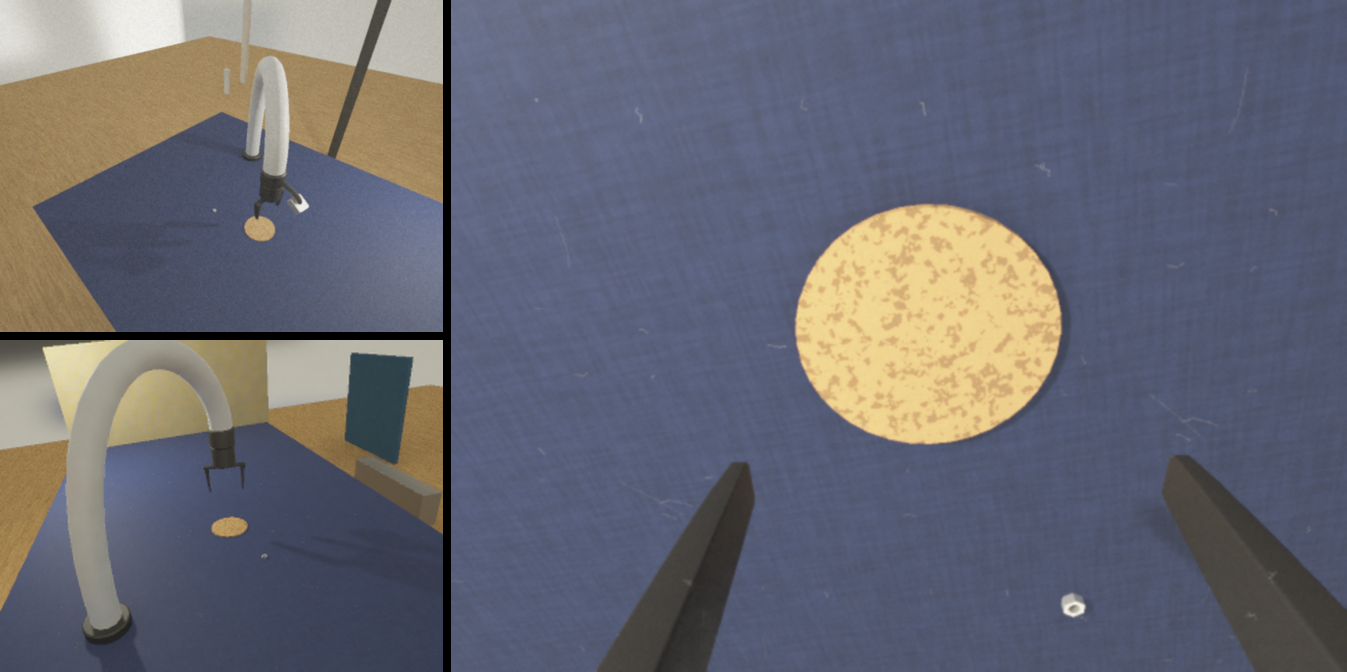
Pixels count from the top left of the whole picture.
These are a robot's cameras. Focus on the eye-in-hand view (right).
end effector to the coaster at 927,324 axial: 10 cm
